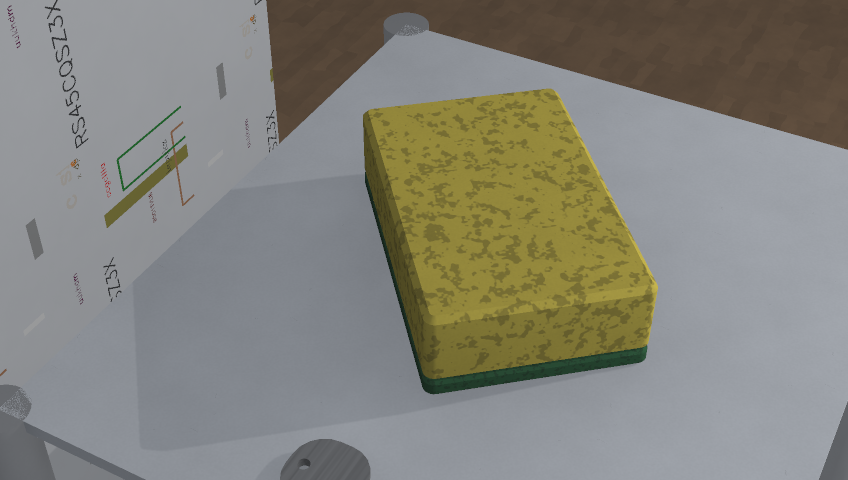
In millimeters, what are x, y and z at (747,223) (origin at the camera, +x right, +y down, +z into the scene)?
(118, -6, 447)

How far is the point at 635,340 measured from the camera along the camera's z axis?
385 millimetres

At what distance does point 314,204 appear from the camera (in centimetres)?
45.5

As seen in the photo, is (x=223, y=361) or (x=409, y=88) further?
(x=409, y=88)

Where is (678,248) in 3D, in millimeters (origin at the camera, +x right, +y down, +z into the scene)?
(90, 3, 437)

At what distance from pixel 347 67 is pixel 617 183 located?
75.48 inches

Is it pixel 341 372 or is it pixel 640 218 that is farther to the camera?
pixel 640 218

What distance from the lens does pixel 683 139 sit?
0.486m

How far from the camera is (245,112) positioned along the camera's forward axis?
92.0 cm

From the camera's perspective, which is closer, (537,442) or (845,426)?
(537,442)

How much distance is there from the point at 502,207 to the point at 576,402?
0.068 metres

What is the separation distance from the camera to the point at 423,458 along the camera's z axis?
36.4cm

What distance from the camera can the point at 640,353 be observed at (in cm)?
39.0

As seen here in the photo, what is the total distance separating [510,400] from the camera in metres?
0.382

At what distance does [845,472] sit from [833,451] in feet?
0.052

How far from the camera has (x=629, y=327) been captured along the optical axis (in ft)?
1.250

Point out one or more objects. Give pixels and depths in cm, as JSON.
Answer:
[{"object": "sponge", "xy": [503, 242], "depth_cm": 38.8}]

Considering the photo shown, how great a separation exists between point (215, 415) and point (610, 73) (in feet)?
6.669
